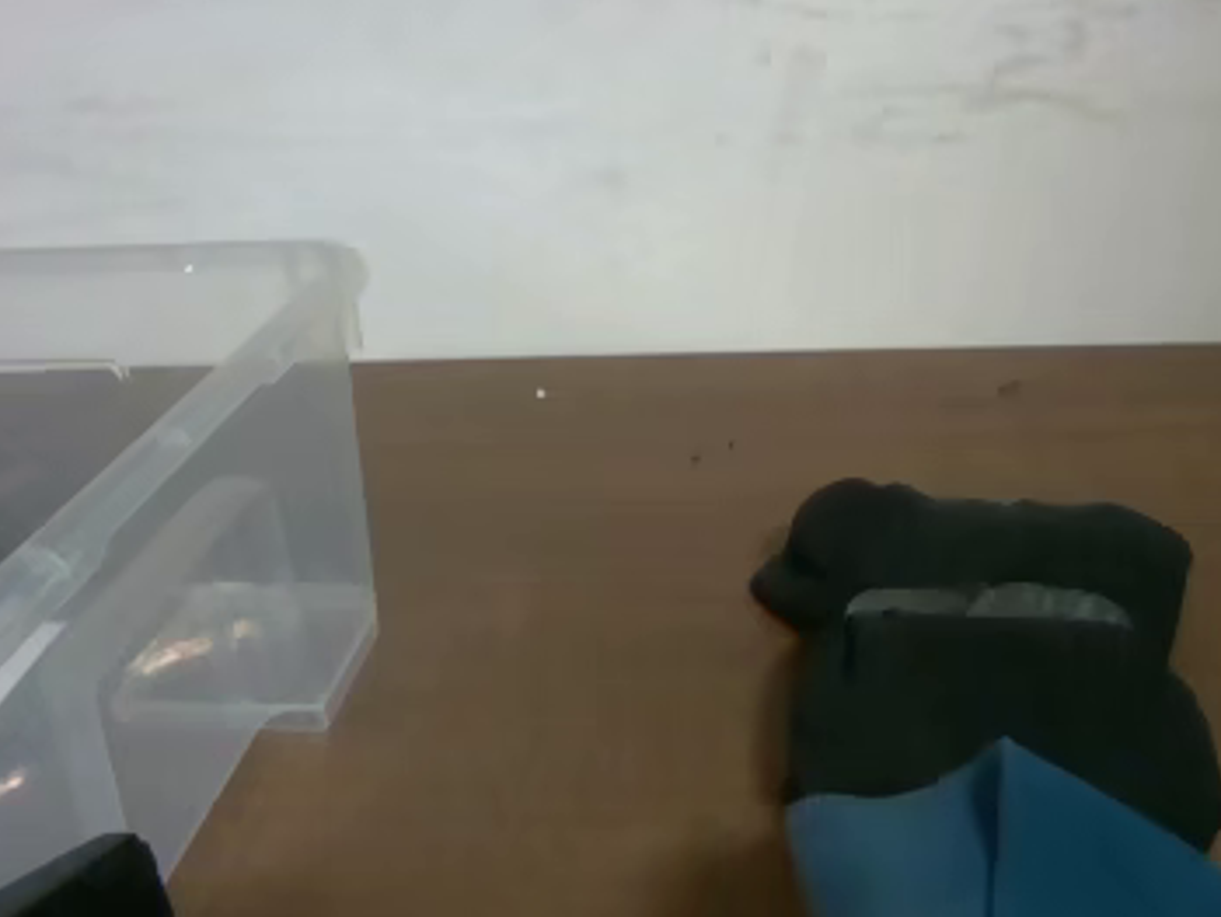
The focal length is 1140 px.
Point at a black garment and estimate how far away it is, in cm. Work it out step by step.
Location: (880, 538)
Edge pixels: (783, 549), (1185, 589)
Size in the image = sqrt((1185 - 783)**2 + (589 - 549)**2) = 404 px
Actual size ~ 13.9 cm
Depth = focal length * actual size / size in the image = 1140 * 13.9 / 404 = 39.2 cm
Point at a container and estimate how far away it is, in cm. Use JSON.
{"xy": [99, 482], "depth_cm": 24.2}
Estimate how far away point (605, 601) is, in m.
0.431
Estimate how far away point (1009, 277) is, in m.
0.597
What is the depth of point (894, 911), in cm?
21.0
